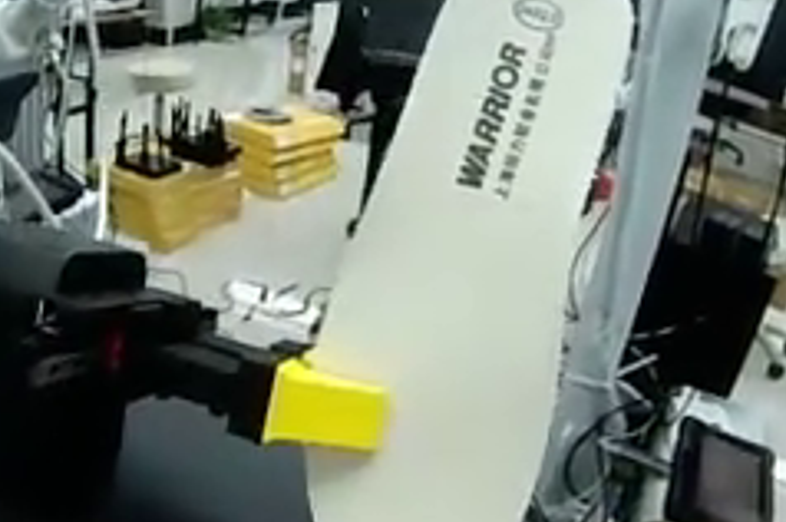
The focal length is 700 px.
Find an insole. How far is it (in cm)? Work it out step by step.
Location: (447, 312)
Edges: (349, 250), (566, 295)
Size in pixels = √((566 − 349)² + (295 − 250)²) = 222 px
Actual size ≈ 7.5 cm
Distance = focal length × actual size ÷ size in pixels = 700 × 7.5 ÷ 222 = 23.6 cm
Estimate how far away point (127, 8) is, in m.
2.091
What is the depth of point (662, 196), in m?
0.996
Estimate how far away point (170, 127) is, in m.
2.319
